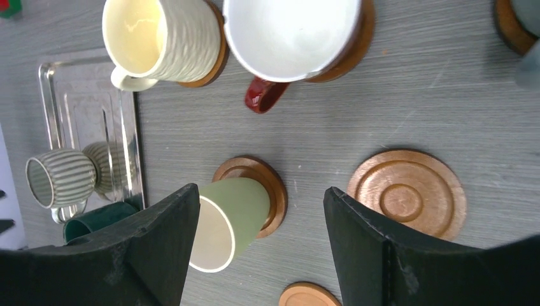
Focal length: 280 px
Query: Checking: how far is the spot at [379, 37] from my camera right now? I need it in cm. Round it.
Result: 26 centimetres
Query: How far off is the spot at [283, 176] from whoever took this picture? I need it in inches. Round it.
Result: 13 inches
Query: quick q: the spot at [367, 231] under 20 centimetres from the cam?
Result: yep
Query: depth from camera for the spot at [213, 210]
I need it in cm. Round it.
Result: 28 centimetres
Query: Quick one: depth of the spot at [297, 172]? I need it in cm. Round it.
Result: 33 centimetres
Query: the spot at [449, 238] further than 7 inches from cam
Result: yep
